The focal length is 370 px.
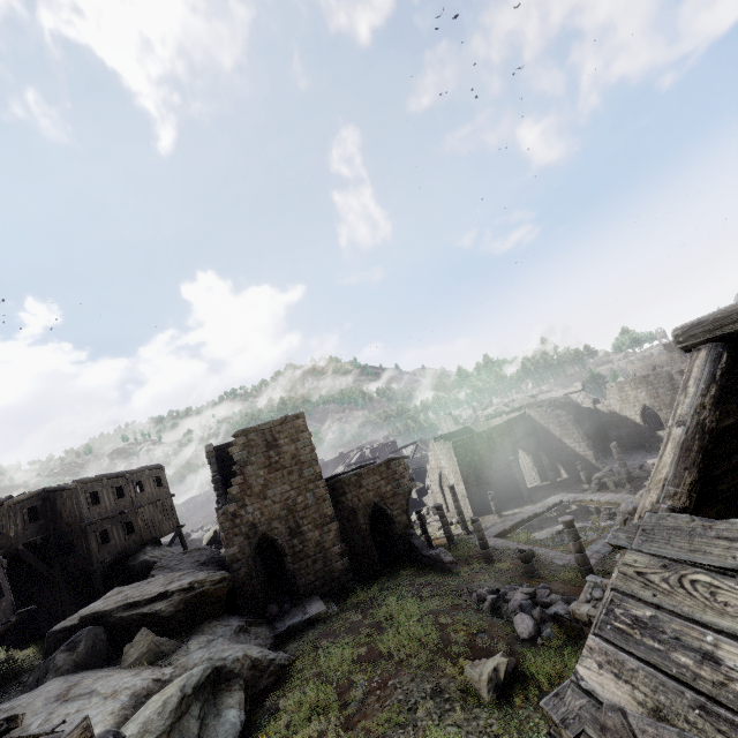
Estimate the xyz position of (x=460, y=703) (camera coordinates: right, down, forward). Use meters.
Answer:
(2.45, 8.94, 9.84)

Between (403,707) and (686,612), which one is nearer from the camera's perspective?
(686,612)

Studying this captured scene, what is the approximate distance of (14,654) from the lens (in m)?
21.1

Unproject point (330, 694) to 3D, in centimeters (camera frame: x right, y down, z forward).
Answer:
(-119, 1000, 1133)

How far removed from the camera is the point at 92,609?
17156mm

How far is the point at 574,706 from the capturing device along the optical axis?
3.21m

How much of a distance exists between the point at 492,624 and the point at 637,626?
42.3 feet

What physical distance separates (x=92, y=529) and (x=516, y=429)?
3583cm

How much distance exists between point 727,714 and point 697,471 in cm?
237

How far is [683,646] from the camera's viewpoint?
2893mm

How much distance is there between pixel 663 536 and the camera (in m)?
3.57

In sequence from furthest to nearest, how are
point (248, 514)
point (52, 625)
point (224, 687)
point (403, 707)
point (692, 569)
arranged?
point (52, 625) → point (248, 514) → point (224, 687) → point (403, 707) → point (692, 569)

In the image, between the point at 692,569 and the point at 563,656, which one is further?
the point at 563,656

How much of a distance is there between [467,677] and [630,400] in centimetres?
3689

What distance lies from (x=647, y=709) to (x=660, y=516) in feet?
5.46

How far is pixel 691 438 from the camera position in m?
4.32

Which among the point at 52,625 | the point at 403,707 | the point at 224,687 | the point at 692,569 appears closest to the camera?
the point at 692,569

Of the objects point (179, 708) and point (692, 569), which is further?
point (179, 708)

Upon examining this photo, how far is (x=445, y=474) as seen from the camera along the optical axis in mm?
35938

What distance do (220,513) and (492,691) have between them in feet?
48.6

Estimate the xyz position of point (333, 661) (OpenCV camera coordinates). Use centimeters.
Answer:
(-124, 1029, 1299)

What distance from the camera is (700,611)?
296cm

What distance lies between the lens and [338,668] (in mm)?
12617
